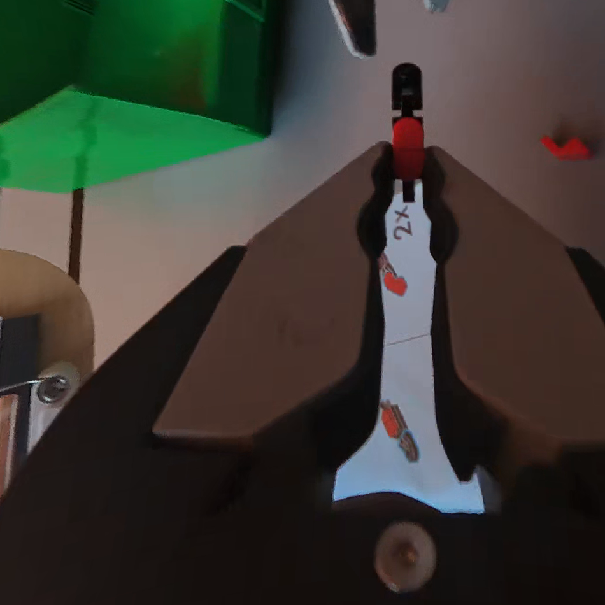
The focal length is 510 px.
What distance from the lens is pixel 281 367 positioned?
0.079 metres

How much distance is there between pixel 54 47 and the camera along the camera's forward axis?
0.464 m

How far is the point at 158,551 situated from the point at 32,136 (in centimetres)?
27.8

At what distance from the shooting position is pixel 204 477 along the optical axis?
6.9 centimetres

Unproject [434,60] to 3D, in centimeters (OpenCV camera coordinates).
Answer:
(5.9, -10.9, 20.8)

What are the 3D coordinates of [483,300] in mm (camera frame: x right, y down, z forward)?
(30, 0, 81)

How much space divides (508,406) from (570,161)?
0.135 meters

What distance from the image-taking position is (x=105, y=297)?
40.3 cm

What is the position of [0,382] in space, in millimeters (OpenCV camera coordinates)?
(-129, 30, 278)

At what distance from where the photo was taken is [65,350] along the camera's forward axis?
0.291 meters

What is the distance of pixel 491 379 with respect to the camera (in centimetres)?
7.1

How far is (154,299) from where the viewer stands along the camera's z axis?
356 millimetres

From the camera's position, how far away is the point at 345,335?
8.1cm

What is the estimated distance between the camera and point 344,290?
8.8 cm
